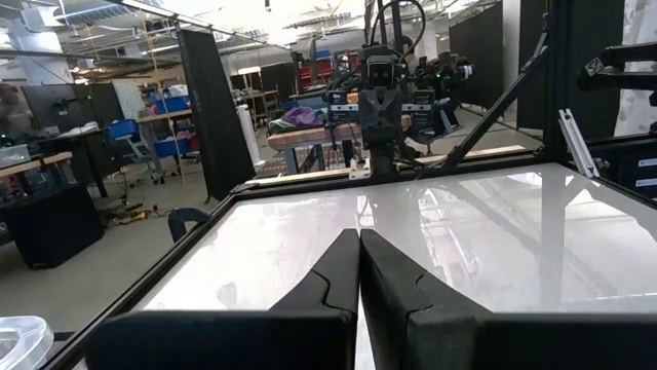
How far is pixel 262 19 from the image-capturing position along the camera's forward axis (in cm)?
458.8

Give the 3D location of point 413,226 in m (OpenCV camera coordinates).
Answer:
(0.134, 0.063, 0.541)

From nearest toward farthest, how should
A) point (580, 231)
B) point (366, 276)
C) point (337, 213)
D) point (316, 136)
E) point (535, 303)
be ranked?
point (366, 276) → point (535, 303) → point (580, 231) → point (337, 213) → point (316, 136)

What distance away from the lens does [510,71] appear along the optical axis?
3.497m

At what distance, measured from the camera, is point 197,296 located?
1.453 feet

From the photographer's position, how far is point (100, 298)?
217.7cm

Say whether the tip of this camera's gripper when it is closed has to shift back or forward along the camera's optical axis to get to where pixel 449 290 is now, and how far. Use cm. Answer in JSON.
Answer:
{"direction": "back", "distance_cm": 4.3}

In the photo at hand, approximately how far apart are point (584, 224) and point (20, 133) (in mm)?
4345

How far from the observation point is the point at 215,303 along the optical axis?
1.379 feet

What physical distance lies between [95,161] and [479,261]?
14.400 feet

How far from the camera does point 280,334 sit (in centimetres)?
3.4

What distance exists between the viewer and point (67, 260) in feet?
9.321

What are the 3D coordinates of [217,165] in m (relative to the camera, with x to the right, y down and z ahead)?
(-1.129, -0.219, 3.299)

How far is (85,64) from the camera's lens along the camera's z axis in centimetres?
470.7

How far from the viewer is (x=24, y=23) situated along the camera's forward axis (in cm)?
435.9

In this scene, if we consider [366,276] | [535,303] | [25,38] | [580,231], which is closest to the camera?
[366,276]

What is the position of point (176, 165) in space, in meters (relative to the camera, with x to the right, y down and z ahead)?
(-2.264, -0.322, 4.848)

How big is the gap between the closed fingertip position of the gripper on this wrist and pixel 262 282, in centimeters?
37.5

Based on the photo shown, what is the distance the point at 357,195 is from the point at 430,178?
0.582 feet

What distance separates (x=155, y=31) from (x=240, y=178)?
278.1cm

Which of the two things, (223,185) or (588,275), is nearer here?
(588,275)

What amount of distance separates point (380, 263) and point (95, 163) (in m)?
4.525

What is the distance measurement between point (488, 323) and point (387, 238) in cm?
49.0

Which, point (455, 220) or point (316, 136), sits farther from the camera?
point (316, 136)

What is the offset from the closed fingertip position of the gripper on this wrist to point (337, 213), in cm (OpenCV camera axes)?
(0.2, 3.0, 53.6)

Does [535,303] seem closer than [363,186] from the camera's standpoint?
Yes

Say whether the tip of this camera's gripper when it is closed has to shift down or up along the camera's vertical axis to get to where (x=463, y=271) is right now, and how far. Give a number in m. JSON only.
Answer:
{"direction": "down", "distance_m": 0.081}
